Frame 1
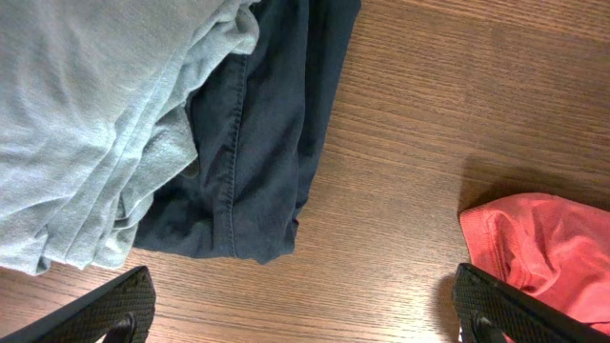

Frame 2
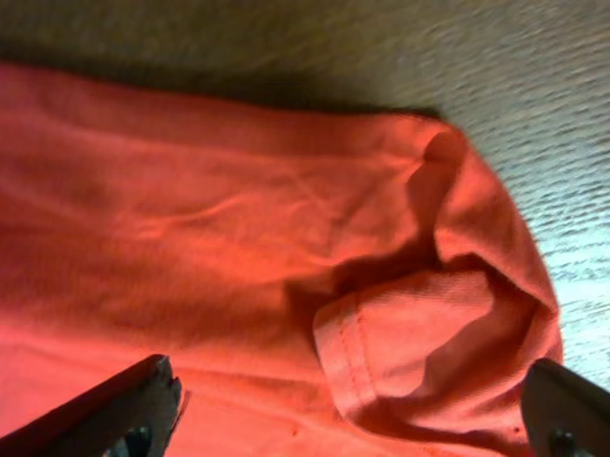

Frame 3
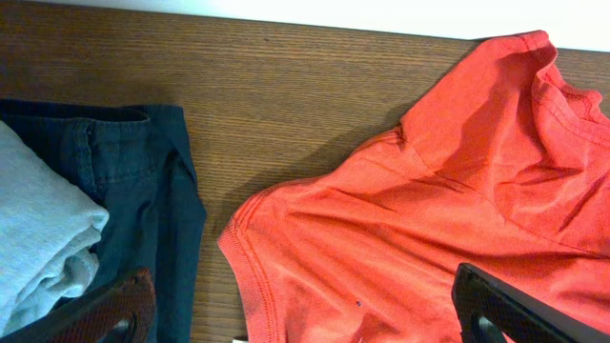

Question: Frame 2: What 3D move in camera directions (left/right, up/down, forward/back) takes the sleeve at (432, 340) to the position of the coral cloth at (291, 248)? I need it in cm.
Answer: 4.5 cm left, then 3.0 cm up, then 0.2 cm back

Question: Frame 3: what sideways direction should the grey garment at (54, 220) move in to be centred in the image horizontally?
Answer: Right

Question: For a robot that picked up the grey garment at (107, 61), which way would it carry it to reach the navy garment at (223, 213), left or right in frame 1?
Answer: Right

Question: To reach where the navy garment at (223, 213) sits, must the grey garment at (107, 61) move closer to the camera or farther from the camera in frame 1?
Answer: Farther

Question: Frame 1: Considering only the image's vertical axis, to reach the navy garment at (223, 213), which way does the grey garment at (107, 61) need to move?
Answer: Down

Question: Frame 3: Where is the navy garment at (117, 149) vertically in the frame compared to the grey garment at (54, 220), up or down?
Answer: Up

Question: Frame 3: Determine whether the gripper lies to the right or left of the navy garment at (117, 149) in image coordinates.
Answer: Right

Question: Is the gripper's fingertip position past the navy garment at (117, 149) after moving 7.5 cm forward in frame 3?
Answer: No

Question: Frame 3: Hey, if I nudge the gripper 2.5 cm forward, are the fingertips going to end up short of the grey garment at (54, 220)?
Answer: Yes

